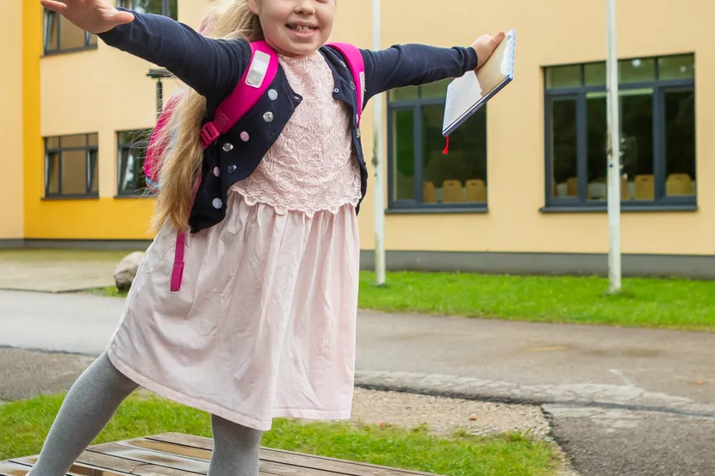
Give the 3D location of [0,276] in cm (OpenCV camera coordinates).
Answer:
(-568, 61, 1690)

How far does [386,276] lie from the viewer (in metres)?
15.5

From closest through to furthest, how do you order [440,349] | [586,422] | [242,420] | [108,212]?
[242,420]
[586,422]
[440,349]
[108,212]

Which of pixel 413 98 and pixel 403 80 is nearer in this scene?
pixel 403 80

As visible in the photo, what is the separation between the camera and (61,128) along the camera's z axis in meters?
25.3

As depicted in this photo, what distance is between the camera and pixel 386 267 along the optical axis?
17.5 m

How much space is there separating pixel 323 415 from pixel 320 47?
1.01 meters

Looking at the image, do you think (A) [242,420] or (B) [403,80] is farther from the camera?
(B) [403,80]

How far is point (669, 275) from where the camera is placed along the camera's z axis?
47.5ft

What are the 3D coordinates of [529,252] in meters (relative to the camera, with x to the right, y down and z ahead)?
(2.55, 0.22, 15.70)

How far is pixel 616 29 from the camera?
14656 mm

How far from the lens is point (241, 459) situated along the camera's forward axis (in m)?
2.70

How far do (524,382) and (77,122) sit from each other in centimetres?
1981

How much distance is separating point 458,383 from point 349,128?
437 centimetres

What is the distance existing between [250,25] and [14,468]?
6.90ft

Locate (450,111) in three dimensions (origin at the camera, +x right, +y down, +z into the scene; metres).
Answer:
(0.30, -0.42, 3.46)

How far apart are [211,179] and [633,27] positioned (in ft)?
43.0

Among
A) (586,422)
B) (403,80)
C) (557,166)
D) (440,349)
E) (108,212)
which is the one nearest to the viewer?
(403,80)

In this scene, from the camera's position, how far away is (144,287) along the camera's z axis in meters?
2.77

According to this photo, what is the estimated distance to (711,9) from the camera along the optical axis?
46.5ft

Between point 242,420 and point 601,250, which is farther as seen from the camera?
point 601,250

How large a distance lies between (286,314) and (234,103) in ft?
1.79

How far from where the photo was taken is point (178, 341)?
270 cm
